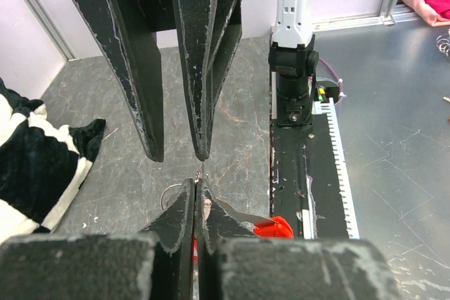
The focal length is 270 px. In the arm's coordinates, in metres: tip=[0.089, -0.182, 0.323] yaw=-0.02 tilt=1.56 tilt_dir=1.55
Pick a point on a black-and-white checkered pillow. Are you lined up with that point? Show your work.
Black-and-white checkered pillow: pixel (12, 164)
Going straight down, the gripper lands at: (250, 295)
Gap right in the picture ≈ -0.362 m
Gap up in the picture ≈ 0.190 m
Picture right, in the arm's axes = (cos(yaw), sin(yaw)) = (cos(-0.02), sin(-0.02)) = (1.000, -0.020)
Picture up, in the arm's axes = (-sin(yaw), cos(yaw)) = (0.020, 1.000)
Move = gap right * picture right + gap up * picture up = -0.362 * (1.000, -0.020) + 0.190 * (0.020, 1.000) = (-0.358, 0.197) m
New position = tip + move = (0.089, -0.182) + (-0.358, 0.197) = (-0.269, 0.015) m
Length of the move = sqrt((-0.358)^2 + 0.197^2) = 0.409 m
Lined up (within 0.02 m)? 0.409 >= 0.02, so no
